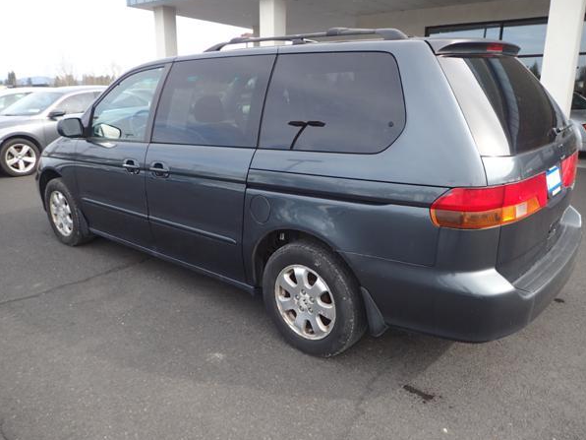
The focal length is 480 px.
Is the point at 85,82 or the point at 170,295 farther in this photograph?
the point at 85,82

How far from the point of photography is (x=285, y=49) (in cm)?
290

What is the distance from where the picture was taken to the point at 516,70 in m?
2.74

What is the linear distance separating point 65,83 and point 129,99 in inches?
1556

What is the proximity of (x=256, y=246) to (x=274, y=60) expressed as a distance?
116 centimetres

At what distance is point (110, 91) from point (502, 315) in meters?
3.64

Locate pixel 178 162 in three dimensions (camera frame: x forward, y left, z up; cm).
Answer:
(334, 80, 40)

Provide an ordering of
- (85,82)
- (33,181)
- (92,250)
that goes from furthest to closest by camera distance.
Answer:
(85,82) > (33,181) > (92,250)

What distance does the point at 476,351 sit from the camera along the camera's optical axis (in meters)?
2.91

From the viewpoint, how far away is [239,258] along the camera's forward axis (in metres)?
3.11

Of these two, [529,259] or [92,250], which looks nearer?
[529,259]

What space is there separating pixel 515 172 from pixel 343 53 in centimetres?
111

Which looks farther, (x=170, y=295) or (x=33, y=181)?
(x=33, y=181)

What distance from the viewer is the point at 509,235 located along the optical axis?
88.0 inches

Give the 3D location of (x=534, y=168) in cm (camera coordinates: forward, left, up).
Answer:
(235, -120, 25)

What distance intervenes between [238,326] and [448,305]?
1.55 metres

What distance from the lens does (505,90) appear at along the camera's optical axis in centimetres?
247

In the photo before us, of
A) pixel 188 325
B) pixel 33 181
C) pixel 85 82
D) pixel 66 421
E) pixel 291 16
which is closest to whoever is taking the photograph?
pixel 66 421

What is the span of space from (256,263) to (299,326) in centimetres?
49

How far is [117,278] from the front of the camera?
4.11 m

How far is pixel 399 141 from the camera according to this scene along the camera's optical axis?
230cm

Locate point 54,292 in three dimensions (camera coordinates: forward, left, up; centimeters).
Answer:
(383, 191, -58)

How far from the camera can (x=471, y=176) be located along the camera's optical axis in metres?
2.10
